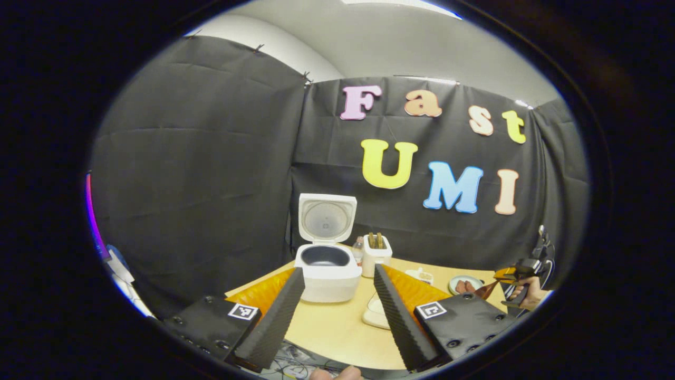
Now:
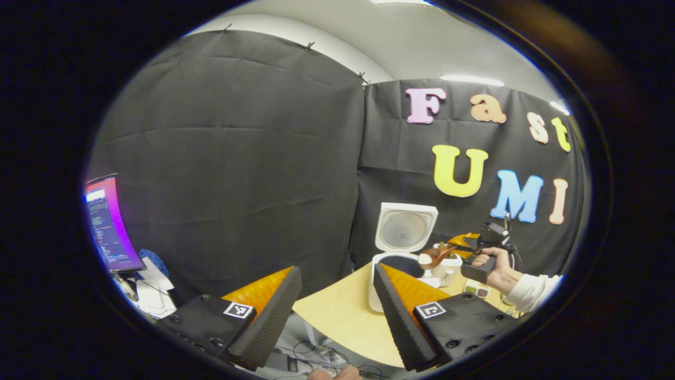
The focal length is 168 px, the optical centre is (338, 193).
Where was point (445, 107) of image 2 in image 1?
[379, 104]
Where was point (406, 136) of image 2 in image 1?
[338, 132]
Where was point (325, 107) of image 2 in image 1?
[260, 107]
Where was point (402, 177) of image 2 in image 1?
[332, 171]
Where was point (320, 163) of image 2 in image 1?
[252, 160]
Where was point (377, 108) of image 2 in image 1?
[314, 107]
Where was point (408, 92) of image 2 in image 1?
[345, 90]
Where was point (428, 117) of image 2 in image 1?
[361, 114]
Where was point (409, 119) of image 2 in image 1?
[342, 116]
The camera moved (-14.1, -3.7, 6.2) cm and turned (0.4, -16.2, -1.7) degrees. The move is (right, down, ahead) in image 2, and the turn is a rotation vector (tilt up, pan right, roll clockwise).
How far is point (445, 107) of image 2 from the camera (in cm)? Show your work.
In image 1: (379, 104)
Lens distortion: too large to triangulate
Depth ≈ 81.8 cm
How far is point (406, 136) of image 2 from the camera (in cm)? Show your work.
In image 1: (338, 132)
Lens distortion: too large to triangulate
Depth ≈ 102.5 cm
